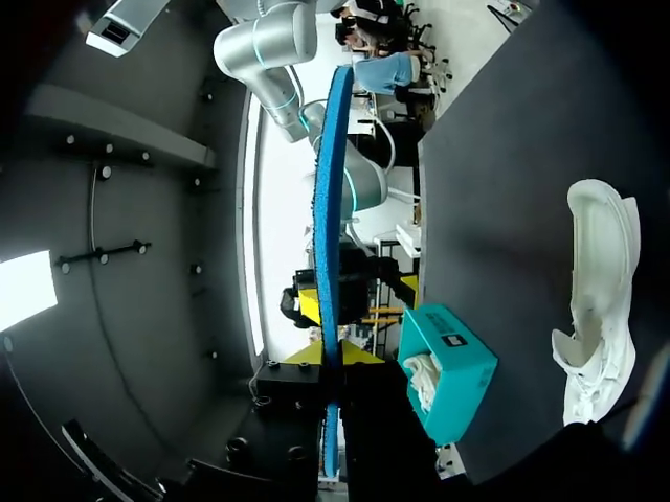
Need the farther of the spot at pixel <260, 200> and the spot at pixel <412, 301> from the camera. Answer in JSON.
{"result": "spot at pixel <260, 200>"}
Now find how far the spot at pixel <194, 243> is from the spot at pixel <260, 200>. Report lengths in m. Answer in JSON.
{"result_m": 1.22}
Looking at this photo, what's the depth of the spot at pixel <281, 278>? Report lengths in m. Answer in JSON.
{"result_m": 3.34}
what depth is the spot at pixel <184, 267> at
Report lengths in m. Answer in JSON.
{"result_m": 2.56}
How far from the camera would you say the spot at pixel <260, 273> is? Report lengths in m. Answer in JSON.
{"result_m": 3.38}
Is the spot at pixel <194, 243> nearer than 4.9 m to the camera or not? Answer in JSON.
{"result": true}
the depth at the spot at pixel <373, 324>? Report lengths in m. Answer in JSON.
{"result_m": 2.82}
